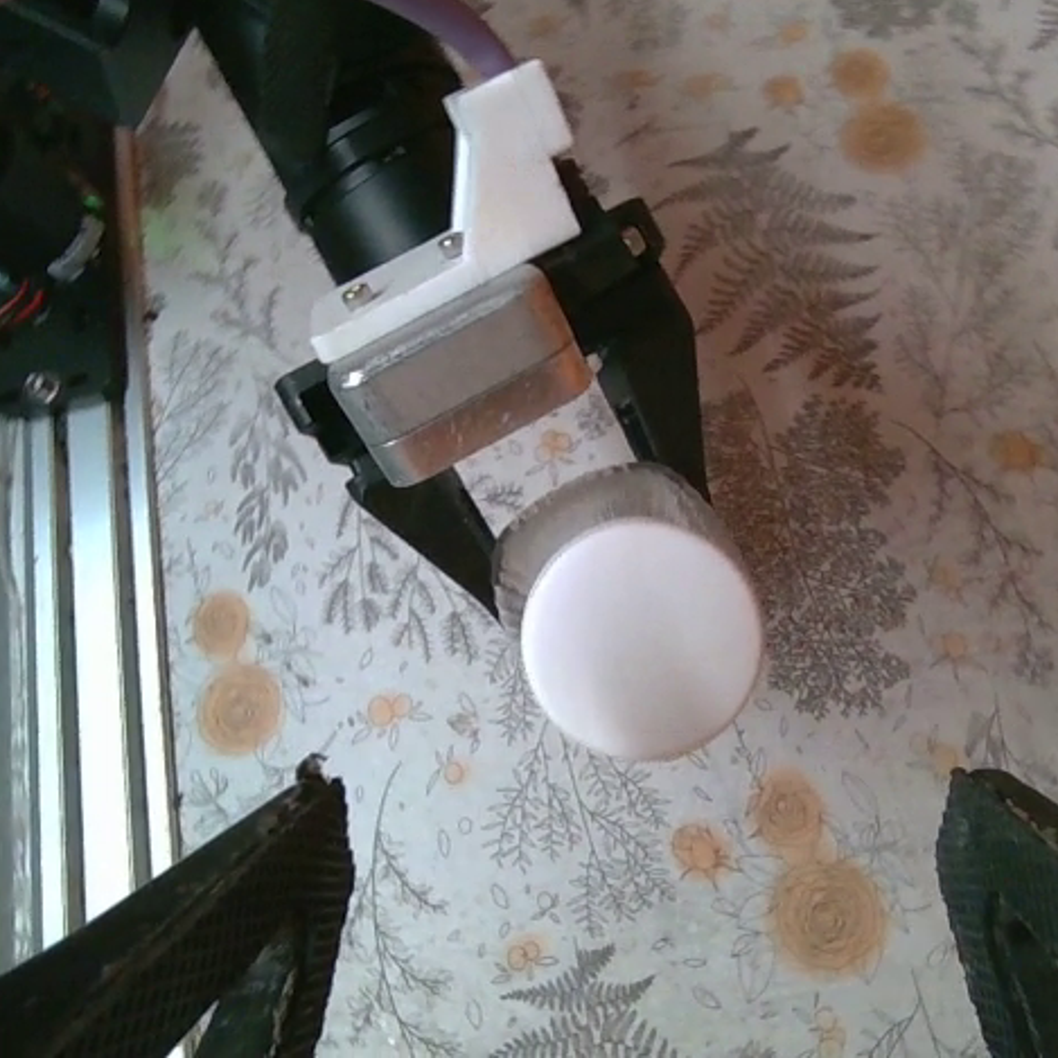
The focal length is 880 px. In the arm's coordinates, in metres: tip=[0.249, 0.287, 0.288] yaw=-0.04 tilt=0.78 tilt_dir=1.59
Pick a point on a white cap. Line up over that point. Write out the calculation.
White cap: pixel (641, 644)
Going straight down, the gripper lands at: (681, 806)
Error right in the picture: about -0.002 m
Error up in the picture: about 0.026 m
Picture right, in the arm's axes = (cos(yaw), sin(yaw)) = (cos(-0.04), sin(-0.04)) = (0.999, -0.040)
Picture up, in the arm's axes = (-sin(yaw), cos(yaw)) = (0.040, 0.999)
Move = error right * picture right + error up * picture up = -0.002 * (0.999, -0.040) + 0.026 * (0.040, 0.999) = (-0.001, 0.026) m
Goal = tip + move = (0.249, 0.287) + (-0.001, 0.026) = (0.248, 0.313) m
Length of the move = sqrt((-0.001)^2 + 0.026^2) = 0.026 m
Lined up to begin with (within 0.02 m)? 0.026 >= 0.02, so no
